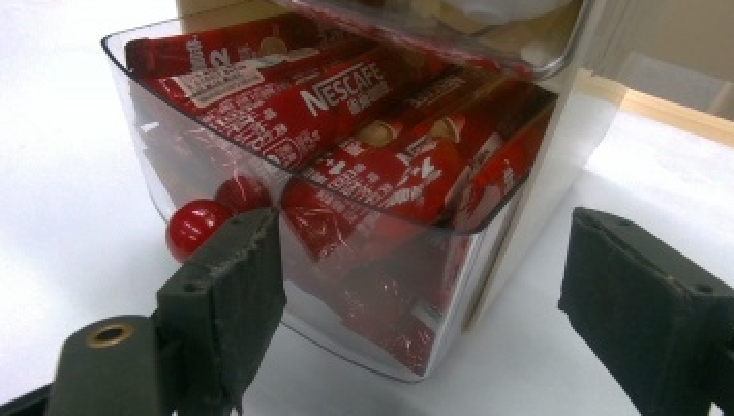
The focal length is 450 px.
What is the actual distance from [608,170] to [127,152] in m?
0.252

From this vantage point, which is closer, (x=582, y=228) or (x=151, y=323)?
(x=151, y=323)

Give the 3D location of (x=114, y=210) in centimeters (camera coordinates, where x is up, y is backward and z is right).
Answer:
(-0.1, -19.3, -10.7)

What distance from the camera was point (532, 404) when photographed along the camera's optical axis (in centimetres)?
14.2

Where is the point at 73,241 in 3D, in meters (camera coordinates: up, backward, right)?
(-0.013, -0.178, -0.115)

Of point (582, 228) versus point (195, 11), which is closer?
point (582, 228)

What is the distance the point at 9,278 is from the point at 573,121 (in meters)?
0.193

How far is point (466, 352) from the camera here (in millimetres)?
154

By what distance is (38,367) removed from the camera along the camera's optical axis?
0.462 ft

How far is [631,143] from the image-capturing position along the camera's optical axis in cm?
26.6

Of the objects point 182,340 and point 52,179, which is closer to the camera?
point 182,340

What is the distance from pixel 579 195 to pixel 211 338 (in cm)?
20.6

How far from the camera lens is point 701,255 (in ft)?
0.654

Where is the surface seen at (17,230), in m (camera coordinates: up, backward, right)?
(-0.009, -0.180, -0.138)

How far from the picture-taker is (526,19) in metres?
0.088

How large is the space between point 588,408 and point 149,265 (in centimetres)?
16.3

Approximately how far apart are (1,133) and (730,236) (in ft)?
1.185

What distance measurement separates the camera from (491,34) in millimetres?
92

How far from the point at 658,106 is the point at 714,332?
34.9 centimetres

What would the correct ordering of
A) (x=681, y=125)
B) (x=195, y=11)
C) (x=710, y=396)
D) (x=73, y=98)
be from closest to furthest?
(x=710, y=396) → (x=195, y=11) → (x=73, y=98) → (x=681, y=125)

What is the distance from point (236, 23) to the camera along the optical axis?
158 millimetres

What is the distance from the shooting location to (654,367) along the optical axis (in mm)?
69

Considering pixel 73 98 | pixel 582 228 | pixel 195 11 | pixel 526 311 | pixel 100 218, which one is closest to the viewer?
pixel 582 228
